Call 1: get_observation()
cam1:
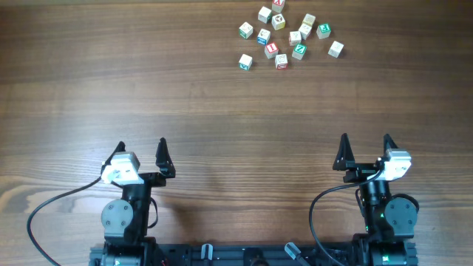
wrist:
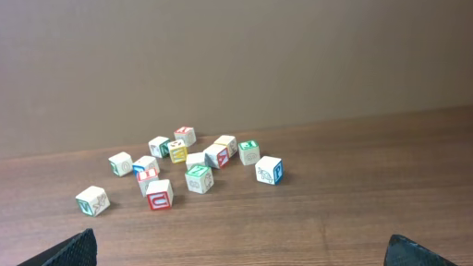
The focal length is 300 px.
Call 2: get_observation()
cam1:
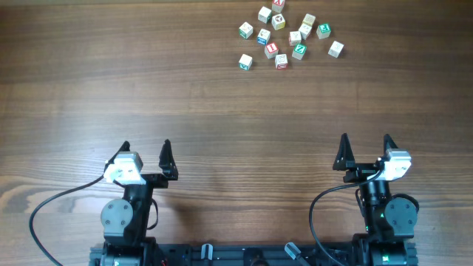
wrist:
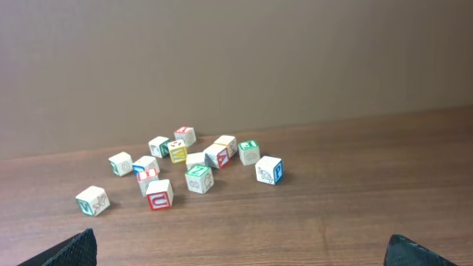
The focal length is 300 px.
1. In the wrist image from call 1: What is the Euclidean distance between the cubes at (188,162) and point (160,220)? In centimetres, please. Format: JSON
{"estimate_cm": 11.4}
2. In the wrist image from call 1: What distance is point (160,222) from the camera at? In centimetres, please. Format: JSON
{"estimate_cm": 40.3}
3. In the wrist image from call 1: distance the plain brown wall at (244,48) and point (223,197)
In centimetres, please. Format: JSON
{"estimate_cm": 29.5}
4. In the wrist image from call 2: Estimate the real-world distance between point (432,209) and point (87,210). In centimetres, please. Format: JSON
{"estimate_cm": 46.5}
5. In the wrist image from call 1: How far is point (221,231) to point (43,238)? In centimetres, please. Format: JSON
{"estimate_cm": 24.8}
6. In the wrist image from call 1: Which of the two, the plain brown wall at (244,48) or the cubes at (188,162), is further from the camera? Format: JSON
{"estimate": "plain brown wall"}
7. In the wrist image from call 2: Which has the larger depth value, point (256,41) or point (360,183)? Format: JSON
{"estimate": "point (256,41)"}
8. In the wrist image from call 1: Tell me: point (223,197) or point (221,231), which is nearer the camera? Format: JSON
{"estimate": "point (221,231)"}
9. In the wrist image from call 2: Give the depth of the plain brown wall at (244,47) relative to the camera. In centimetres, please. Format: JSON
{"estimate_cm": 57.6}
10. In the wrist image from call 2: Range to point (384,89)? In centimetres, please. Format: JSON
{"estimate_cm": 59.7}
